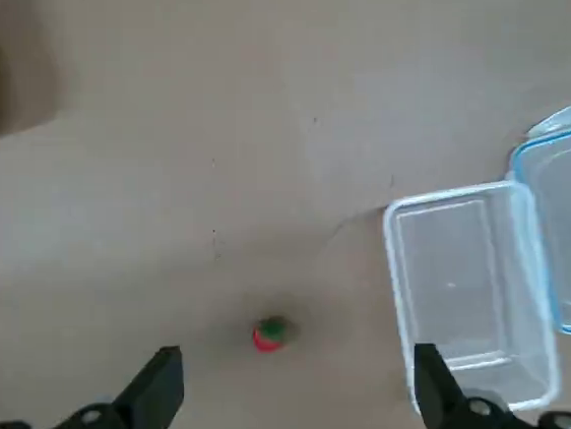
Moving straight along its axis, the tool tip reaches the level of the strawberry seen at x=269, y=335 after 23.4 cm.
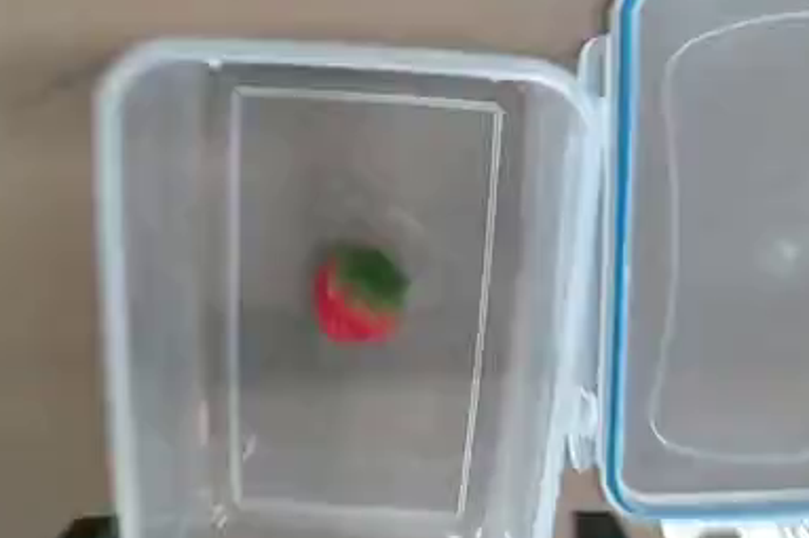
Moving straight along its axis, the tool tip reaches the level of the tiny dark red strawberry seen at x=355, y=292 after 12.7 cm.
